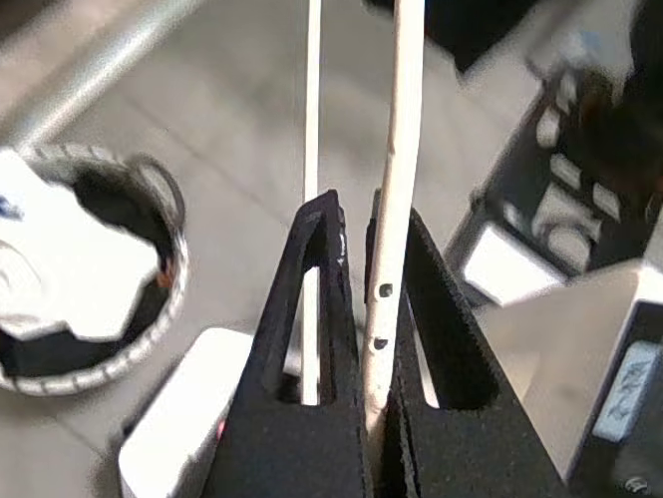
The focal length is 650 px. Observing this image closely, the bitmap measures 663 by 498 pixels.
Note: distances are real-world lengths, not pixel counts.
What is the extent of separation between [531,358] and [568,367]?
37mm

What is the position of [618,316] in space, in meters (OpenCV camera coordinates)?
(0.122, 0.029, 0.284)

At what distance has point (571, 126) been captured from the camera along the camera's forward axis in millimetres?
587

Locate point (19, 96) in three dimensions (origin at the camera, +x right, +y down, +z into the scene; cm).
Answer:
(-50.6, -24.8, 102.8)

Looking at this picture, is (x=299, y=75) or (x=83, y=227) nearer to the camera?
(x=83, y=227)

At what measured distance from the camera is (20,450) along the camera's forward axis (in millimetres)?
1117

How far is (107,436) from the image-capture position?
116.8cm

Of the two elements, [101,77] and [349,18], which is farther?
[349,18]

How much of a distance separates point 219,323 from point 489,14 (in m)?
0.760

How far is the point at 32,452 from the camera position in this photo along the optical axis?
112.3cm

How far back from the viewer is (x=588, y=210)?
0.579m

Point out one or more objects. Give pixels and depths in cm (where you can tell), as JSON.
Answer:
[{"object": "laundry basket", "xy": [77, 381], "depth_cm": 88.7}, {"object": "wire", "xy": [402, 103]}, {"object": "white garment", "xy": [37, 261], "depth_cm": 81.6}]

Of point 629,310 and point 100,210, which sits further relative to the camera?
point 100,210

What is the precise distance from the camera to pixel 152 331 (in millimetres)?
931

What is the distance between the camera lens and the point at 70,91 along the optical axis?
1.225m

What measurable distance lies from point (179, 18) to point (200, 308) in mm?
639

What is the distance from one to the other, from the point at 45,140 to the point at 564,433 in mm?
1202

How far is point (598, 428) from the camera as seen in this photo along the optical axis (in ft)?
0.828
